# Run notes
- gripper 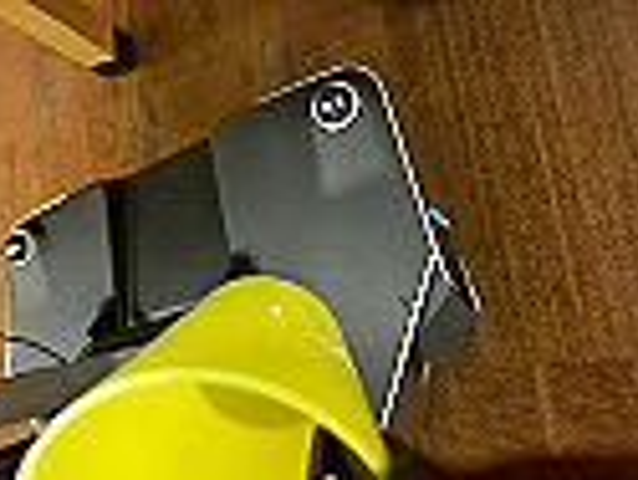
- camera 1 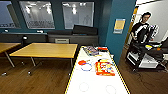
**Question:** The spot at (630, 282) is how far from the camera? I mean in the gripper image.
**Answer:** 0.678 meters

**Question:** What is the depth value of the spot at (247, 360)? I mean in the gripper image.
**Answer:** 0.111 meters

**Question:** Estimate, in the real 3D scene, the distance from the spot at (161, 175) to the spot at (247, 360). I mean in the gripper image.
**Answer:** 0.615 meters

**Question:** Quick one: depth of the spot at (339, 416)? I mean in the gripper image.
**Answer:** 0.098 meters

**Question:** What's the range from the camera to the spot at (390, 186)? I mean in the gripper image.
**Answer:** 0.485 meters

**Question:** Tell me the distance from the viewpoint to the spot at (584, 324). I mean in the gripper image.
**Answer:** 0.691 meters

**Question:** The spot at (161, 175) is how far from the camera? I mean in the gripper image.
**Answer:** 0.672 meters

